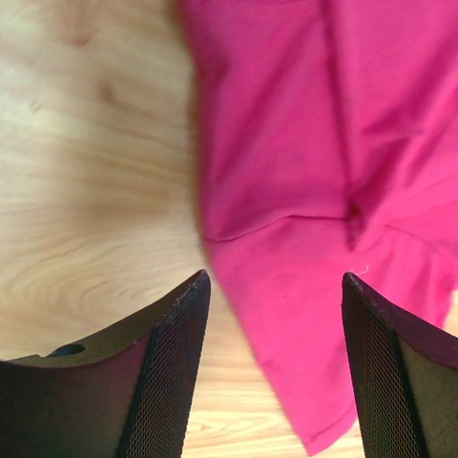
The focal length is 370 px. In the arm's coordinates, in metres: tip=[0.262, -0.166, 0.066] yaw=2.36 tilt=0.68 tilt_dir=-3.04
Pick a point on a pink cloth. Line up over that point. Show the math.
Pink cloth: at (388, 140)
Where the gripper would land: (231, 240)
Offset right in the image ≈ 0.090 m
Offset up in the image ≈ 0.047 m
Image right, in the arm's axes = (cos(yaw), sin(yaw)) = (cos(2.36), sin(2.36)) = (-0.710, 0.704)
Image up, in the arm's axes = (-sin(yaw), cos(yaw)) = (-0.704, -0.710)
Move = offset right × image right + offset up × image up = 0.090 × (-0.710, 0.704) + 0.047 × (-0.704, -0.710) = (-0.097, 0.030) m
New position = tip + move = (0.262, -0.166) + (-0.097, 0.030) = (0.165, -0.136) m
Distance to move = √((-0.097)² + 0.030²) = 0.102 m
Lined up already (within 0.02 m)? 0.102 ≥ 0.02, so no
